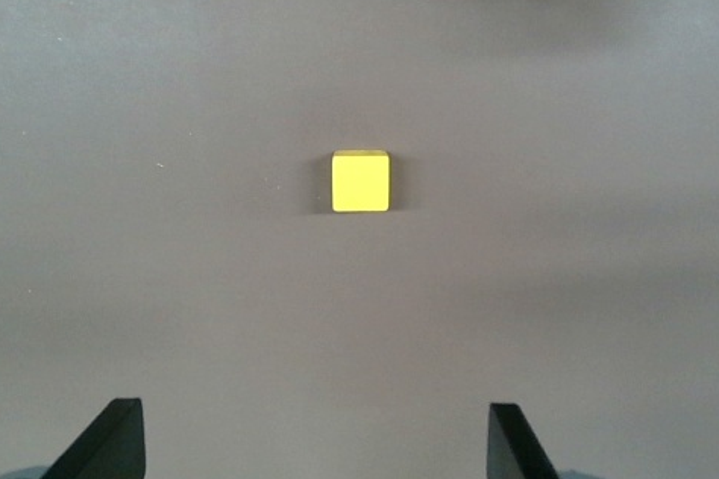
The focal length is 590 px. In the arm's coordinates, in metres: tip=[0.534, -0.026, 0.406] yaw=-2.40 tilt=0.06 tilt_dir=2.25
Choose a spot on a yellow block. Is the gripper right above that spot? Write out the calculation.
Yellow block: pixel (361, 184)
Where the gripper would land: (345, 201)
Offset right in the image ≈ 0.016 m
Offset up in the image ≈ 0.016 m
Image right, in the arm's axes = (cos(yaw), sin(yaw)) = (cos(-2.40), sin(-2.40)) = (-0.737, -0.675)
Image up, in the arm's axes = (-sin(yaw), cos(yaw)) = (0.675, -0.737)
Move = offset right × image right + offset up × image up = 0.016 × (-0.737, -0.675) + 0.016 × (0.675, -0.737) = (-0.001, -0.023) m
Target = tip + move = (0.534, -0.026) + (-0.001, -0.023) = (0.533, -0.049) m
Distance to move = √((-0.001)² + (-0.023)²) = 0.023 m
Lined up (within 0.02 m)? 0.023 ≥ 0.02, so no
